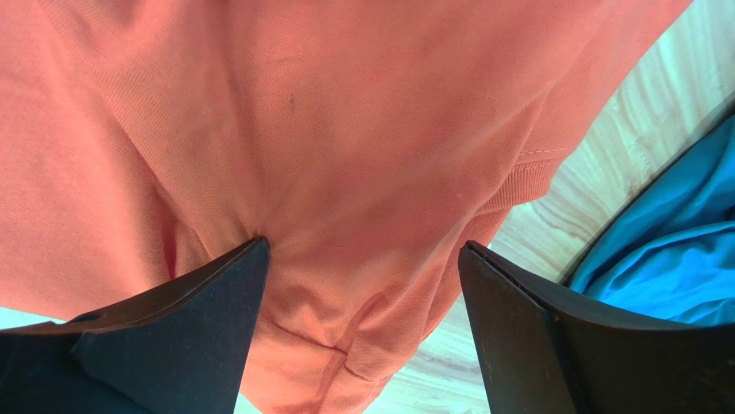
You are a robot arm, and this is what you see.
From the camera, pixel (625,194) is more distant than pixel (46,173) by 10.8 centimeters.
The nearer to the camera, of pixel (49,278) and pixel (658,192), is pixel (49,278).
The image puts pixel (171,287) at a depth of 9.5 centimeters.
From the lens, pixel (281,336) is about 17.5 centimeters away.
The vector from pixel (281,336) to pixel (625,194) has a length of 21.6 centimeters.
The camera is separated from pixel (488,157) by 15.3 centimeters.
